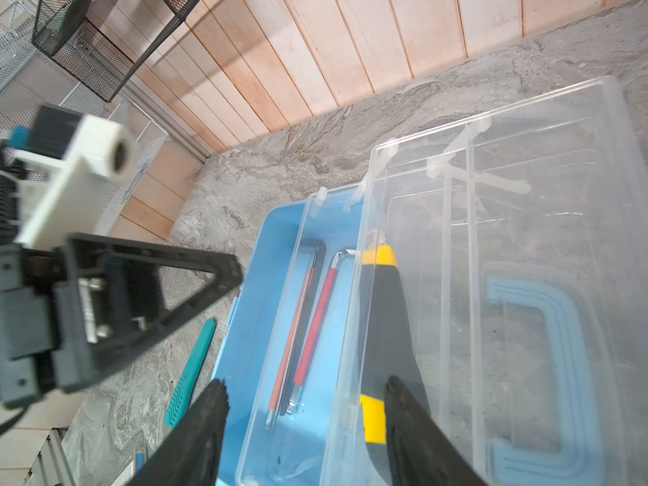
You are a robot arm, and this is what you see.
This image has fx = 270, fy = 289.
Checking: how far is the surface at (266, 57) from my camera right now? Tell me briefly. 50.5cm from the camera.
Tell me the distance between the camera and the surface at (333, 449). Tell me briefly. The surface at (333, 449) sits about 16.9cm away.
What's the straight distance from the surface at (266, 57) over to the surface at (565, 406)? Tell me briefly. Best guess: 59.7cm.
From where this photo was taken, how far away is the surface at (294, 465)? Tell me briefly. The camera is 26.3cm from the surface at (294, 465).
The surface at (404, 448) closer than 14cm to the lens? yes
